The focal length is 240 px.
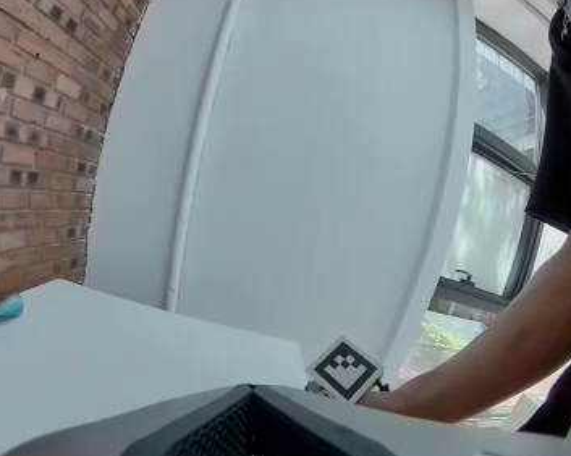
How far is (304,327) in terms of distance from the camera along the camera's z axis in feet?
2.894

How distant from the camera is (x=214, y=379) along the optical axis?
1.336 ft

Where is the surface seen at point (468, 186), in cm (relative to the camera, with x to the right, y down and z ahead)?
(101.8, -25.6, 124.2)

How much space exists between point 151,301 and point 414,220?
106.3 cm

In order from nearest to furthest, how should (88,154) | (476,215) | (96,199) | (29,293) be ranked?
(29,293), (88,154), (96,199), (476,215)

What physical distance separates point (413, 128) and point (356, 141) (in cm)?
23.9

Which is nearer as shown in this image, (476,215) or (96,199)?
(96,199)

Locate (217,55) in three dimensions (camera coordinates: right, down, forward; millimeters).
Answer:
(-227, -640, 803)

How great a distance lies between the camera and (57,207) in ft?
2.037

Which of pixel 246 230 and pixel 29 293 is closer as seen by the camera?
pixel 29 293

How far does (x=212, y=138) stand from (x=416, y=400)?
2.945 feet

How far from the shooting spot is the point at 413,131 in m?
0.880

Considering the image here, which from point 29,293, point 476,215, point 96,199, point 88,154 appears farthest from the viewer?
point 476,215

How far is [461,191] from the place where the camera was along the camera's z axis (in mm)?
874

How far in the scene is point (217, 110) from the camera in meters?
0.836

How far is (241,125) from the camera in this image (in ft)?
2.768

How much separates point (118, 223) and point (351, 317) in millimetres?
973

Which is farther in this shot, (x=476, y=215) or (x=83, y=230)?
(x=476, y=215)

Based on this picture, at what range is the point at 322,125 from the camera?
860mm

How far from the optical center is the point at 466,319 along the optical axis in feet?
4.251

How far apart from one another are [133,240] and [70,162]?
0.363 meters

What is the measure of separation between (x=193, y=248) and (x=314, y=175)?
0.505 meters

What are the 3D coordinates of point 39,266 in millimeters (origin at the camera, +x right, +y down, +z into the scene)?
(-797, 93, 559)
